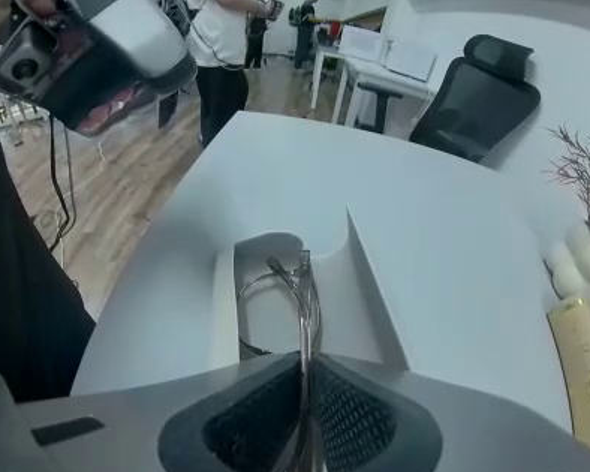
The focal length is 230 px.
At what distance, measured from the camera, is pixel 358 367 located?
8.7cm

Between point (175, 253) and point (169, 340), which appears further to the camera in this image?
point (175, 253)

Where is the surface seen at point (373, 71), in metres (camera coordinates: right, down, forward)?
(0.480, -1.041, 1.208)

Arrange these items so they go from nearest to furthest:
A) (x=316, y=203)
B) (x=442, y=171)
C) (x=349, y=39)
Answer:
(x=316, y=203)
(x=442, y=171)
(x=349, y=39)

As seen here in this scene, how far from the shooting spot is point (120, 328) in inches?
4.71

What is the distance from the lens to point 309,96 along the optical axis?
299.1cm

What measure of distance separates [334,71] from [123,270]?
4.64 metres

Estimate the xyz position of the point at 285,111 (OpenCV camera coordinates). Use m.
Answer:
(-0.125, -1.482, 2.532)

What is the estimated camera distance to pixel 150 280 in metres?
0.15

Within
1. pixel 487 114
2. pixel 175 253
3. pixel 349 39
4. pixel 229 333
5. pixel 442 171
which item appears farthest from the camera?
pixel 349 39

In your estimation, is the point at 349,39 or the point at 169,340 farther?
the point at 349,39

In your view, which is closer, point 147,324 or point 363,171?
point 147,324

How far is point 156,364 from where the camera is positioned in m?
0.11

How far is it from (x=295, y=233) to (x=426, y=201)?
17.8 cm

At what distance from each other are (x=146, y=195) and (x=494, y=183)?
163.7 centimetres

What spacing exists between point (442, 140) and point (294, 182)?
0.60 metres

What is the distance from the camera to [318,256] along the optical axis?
17.6 centimetres

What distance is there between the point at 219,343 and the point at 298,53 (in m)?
4.86

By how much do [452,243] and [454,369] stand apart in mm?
135

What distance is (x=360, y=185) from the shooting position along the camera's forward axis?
258mm

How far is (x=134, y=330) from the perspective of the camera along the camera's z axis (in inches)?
4.77

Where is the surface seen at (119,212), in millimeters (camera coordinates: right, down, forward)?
(-1051, -151, 1175)

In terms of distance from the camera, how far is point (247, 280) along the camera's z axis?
0.506ft
